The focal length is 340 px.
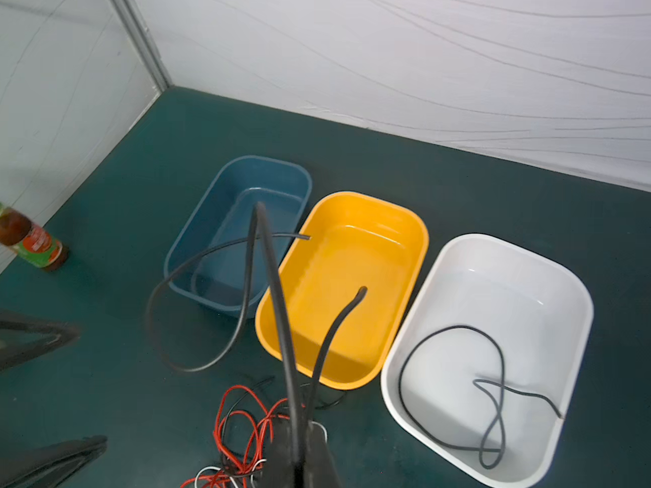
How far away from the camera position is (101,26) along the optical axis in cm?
63.0

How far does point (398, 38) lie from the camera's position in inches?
21.05

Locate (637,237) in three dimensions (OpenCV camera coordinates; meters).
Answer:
(0.430, -0.007, 0.521)

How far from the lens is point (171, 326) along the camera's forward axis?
1.590 feet

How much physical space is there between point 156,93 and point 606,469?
0.983 meters

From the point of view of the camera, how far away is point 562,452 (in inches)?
15.31

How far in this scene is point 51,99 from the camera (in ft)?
1.907

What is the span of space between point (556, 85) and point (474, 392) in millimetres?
403

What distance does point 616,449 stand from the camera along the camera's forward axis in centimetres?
38.9

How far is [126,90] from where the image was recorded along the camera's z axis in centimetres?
71.1

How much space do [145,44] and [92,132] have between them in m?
0.217

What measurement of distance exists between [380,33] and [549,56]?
228 mm

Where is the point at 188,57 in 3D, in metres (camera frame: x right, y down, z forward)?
(-0.304, -0.380, 0.723)

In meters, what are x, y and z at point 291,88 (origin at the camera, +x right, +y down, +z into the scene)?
(-0.071, -0.291, 0.684)

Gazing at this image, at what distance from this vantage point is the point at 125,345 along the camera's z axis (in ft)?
1.550

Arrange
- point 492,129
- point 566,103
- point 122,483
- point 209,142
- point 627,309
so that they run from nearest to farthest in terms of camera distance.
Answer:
point 122,483
point 627,309
point 566,103
point 492,129
point 209,142

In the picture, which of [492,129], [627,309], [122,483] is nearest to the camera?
[122,483]

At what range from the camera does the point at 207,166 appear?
661mm

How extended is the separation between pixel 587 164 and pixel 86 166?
0.915 metres

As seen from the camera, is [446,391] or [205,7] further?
[205,7]

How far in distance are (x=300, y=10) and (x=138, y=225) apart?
442 millimetres

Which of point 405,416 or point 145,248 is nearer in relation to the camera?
point 405,416

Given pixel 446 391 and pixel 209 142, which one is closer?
pixel 446 391
